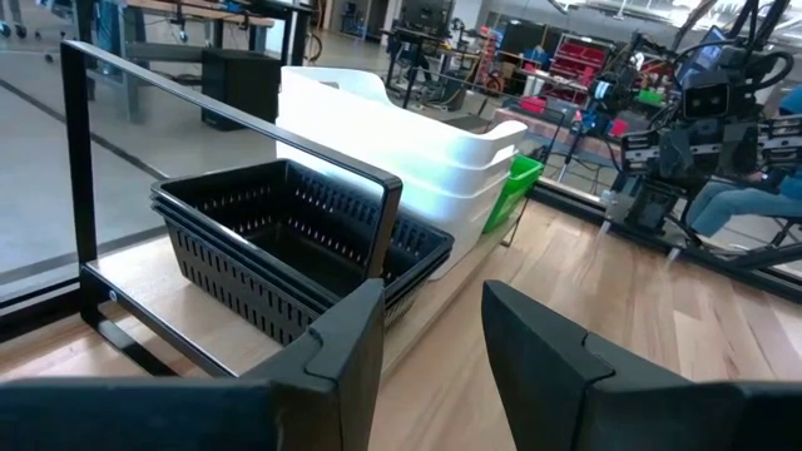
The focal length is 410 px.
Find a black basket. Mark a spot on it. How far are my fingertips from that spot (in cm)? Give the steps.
Where the fingertips would meet: at (441, 300), depth: about 11.0 cm
Black basket: at (273, 229), depth: about 32.5 cm
Forward = object depth - fingertip depth = 32.5 - 11.0 = 21.5 cm
Right of the fingertips: about -11.4 cm
Down from the fingertips: about -1.9 cm
Distance = sqrt(forward^2 + right^2 + down^2) = sqrt(21.5^2 + (-11.4)^2 + (-1.9)^2) = 24.4 cm
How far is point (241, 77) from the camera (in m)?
2.616
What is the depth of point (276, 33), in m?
3.994
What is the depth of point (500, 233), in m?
0.476
